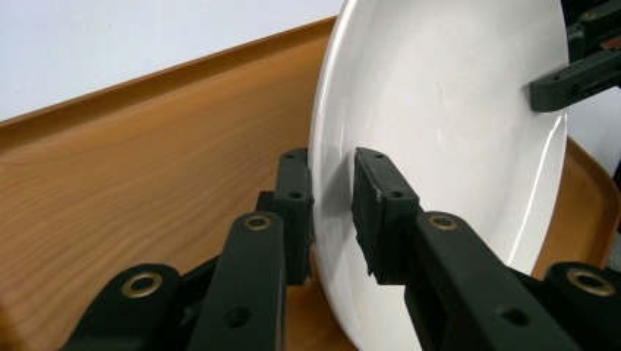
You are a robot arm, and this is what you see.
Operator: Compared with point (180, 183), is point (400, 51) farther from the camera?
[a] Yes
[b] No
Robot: b
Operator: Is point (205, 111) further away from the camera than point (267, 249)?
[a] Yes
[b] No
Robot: a
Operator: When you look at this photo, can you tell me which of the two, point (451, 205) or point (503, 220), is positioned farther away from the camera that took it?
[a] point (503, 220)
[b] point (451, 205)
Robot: a
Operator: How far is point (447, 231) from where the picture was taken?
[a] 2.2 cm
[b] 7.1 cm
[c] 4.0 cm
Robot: b
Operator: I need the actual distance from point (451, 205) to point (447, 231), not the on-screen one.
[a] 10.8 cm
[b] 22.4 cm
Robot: a
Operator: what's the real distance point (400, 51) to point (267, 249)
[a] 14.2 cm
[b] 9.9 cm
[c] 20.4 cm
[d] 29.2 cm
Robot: b
